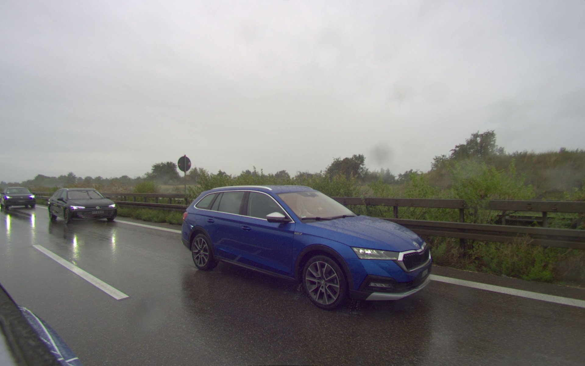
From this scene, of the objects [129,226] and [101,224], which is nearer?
[129,226]

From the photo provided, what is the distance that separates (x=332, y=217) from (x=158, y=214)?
1119 centimetres

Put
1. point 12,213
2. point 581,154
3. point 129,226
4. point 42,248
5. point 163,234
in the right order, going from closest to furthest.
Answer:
point 42,248
point 163,234
point 129,226
point 12,213
point 581,154

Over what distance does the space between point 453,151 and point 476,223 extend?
230 feet

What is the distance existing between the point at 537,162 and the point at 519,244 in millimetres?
30763

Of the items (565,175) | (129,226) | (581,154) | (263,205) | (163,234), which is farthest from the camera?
(581,154)

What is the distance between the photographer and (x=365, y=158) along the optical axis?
77.9 meters

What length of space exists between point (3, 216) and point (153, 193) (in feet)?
32.1

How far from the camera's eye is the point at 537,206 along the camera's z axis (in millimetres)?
5124

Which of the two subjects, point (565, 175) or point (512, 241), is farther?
point (565, 175)

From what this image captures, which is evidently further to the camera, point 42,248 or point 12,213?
point 12,213

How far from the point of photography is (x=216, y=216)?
517 cm

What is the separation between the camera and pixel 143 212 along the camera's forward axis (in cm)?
1441

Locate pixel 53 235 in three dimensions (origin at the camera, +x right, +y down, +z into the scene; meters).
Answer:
(-7.69, 1.70, 9.95)

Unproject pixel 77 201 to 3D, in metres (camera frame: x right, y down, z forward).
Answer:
(-9.09, 0.82, 13.11)

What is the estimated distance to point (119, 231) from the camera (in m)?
11.0

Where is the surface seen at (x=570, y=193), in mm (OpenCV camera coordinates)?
(6019, 230, 6472)

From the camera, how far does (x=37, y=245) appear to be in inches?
324

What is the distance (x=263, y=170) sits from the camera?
34.2 ft

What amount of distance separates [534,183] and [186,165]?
13.6 metres

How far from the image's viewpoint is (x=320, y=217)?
435 centimetres

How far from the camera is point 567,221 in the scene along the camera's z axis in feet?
21.3

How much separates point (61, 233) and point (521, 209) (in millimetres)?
12727
